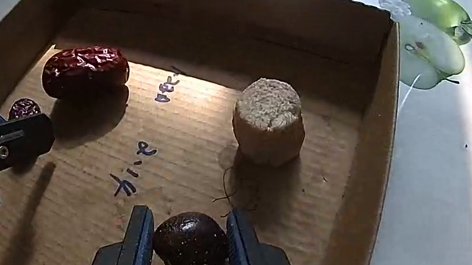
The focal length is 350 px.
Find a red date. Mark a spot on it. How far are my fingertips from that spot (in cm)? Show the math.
Where the fingertips would meet: at (189, 221), depth ≈ 12.9 cm
Red date: at (74, 73), depth ≈ 16.0 cm
Ahead = object depth - fingertip depth = 16.0 - 12.9 = 3.1 cm
Right of the fingertips ≈ -5.4 cm
Down from the fingertips ≈ -6.0 cm
Distance = sqrt(ahead^2 + right^2 + down^2) = sqrt(3.1^2 + (-5.4)^2 + (-6.0)^2) = 8.6 cm
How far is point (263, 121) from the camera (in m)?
0.123
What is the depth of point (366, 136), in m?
0.133
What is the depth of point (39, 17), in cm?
20.4
